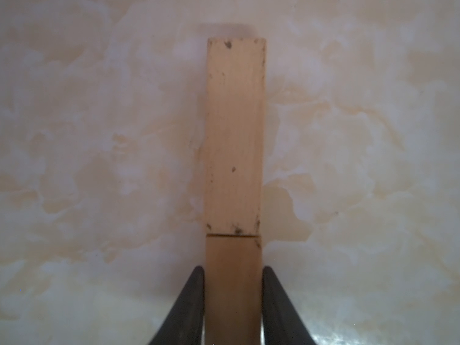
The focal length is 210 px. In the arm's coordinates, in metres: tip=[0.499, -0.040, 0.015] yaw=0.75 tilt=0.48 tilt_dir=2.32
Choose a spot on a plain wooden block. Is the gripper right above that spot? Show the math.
Plain wooden block: pixel (233, 296)
Where the gripper would land: (233, 276)
Gap right in the picture ≈ 0.001 m
Gap up in the picture ≈ 0.001 m
Picture right, in the arm's axes = (cos(yaw), sin(yaw)) = (cos(0.75), sin(0.75)) = (0.732, 0.682)
Picture up, in the arm's axes = (-sin(yaw), cos(yaw)) = (-0.682, 0.732)
Move = gap right * picture right + gap up * picture up = 0.001 * (0.732, 0.682) + 0.001 * (-0.682, 0.732) = (0.000, 0.001) m
Goal = tip + move = (0.499, -0.040) + (0.000, 0.001) = (0.499, -0.039) m
Distance to move = sqrt(0.000^2 + 0.001^2) = 0.001 m
Lined up (within 0.02 m)? 0.001 < 0.02, so yes
